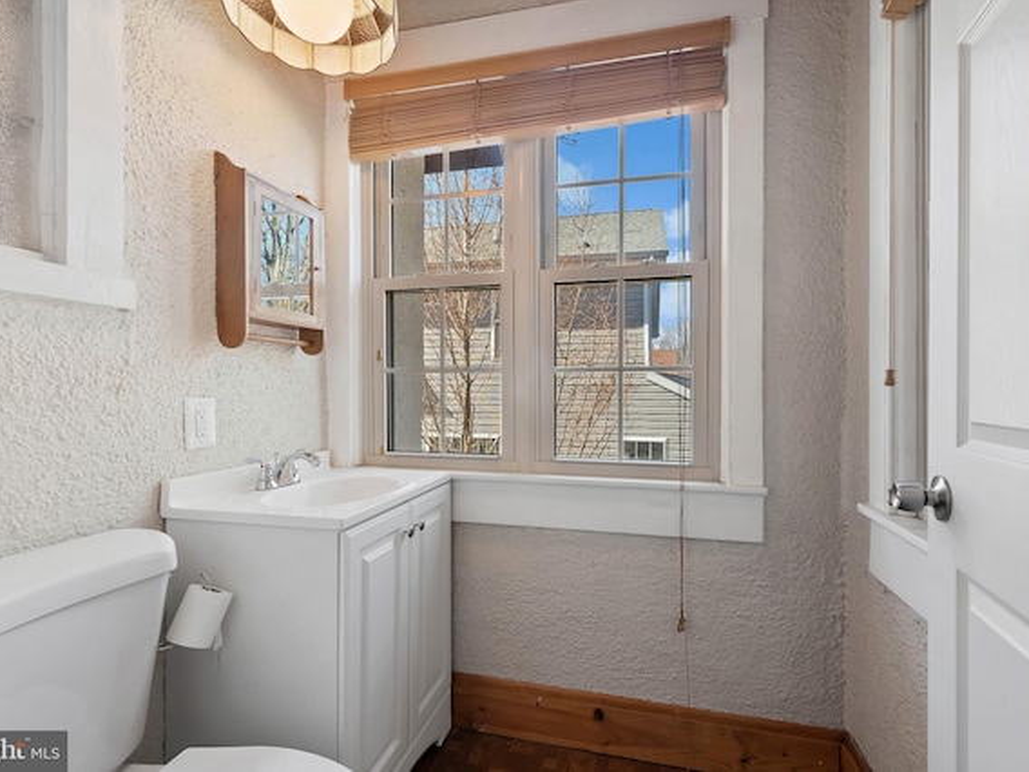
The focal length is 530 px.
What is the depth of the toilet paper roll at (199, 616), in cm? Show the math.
Endpoints: (207, 584), (191, 649)
Physical span: about 14.2 cm
Span in pixels = sqrt((207 - 191)^2 + (649 - 584)^2) = 67 px
Distance = focal length * physical span / span in pixels = 530 * 14.2 / 67 = 112.3 cm
